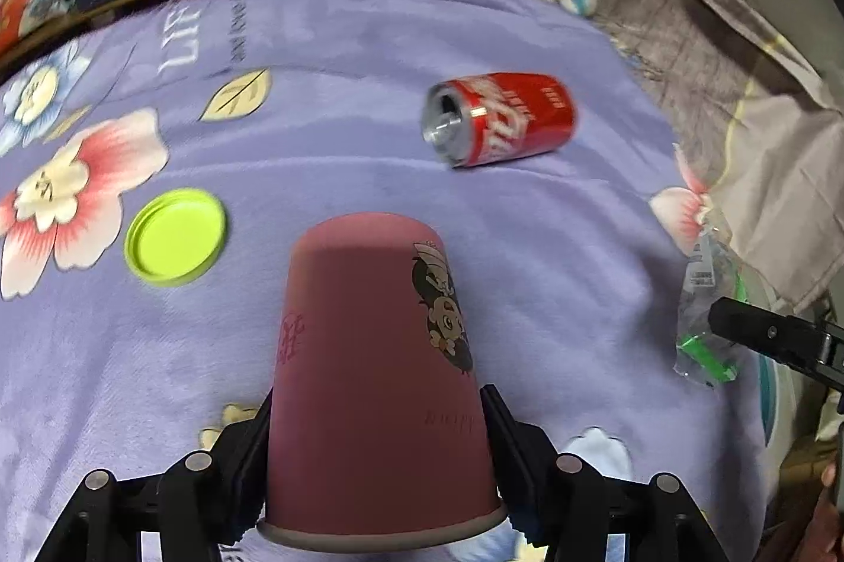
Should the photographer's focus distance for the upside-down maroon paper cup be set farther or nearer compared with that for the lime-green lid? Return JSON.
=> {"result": "nearer"}
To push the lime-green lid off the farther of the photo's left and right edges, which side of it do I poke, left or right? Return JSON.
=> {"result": "left"}
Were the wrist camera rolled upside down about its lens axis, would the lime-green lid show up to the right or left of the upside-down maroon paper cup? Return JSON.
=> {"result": "right"}
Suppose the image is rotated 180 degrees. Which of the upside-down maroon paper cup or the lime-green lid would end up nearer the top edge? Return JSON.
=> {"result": "the upside-down maroon paper cup"}
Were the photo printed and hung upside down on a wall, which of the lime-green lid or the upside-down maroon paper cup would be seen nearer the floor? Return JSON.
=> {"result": "the lime-green lid"}
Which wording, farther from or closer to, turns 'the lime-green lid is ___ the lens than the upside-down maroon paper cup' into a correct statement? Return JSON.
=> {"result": "farther from"}
